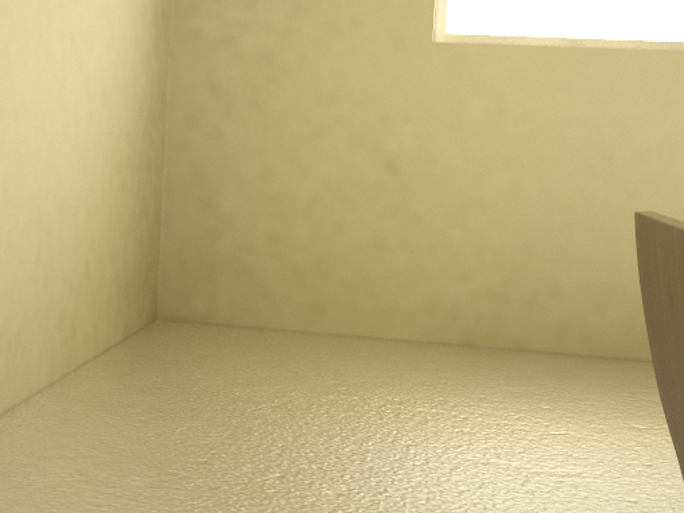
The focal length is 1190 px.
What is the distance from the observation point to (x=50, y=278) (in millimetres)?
4588

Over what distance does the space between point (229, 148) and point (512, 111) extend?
146 cm

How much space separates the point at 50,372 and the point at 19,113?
1114 mm

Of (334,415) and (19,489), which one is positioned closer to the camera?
(19,489)

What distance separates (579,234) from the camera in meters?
6.09

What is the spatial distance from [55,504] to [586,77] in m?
3.72

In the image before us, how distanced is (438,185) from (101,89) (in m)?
1.90

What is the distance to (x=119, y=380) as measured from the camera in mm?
4873

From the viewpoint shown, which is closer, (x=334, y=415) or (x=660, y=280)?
(x=660, y=280)

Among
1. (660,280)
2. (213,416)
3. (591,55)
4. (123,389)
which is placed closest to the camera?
(660,280)

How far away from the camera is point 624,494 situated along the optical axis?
3828 mm

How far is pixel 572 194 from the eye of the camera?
6.07m

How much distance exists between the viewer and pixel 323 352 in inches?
228

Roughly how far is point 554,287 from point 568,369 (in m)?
0.51

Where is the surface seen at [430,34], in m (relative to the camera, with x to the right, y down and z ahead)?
(0.44, -1.12, 6.06)

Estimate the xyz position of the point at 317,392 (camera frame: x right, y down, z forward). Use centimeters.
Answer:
(-11, 55, 492)

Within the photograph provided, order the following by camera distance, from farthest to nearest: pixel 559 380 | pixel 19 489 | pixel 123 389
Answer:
1. pixel 559 380
2. pixel 123 389
3. pixel 19 489

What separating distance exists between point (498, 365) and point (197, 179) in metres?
1.82

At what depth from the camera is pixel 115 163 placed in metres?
5.35

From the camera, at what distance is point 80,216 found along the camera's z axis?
193 inches

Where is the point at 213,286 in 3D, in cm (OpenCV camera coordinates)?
(-68, 16, 630)

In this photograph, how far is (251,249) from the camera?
6263mm

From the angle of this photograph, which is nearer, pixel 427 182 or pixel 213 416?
pixel 213 416
